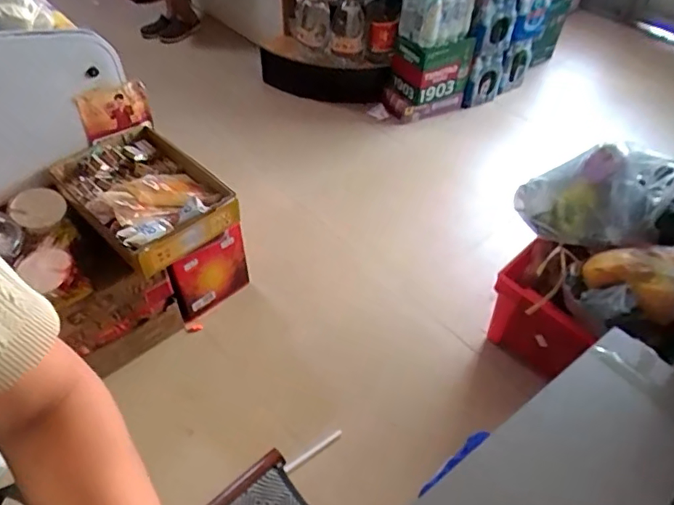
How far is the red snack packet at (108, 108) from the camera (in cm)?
153.6
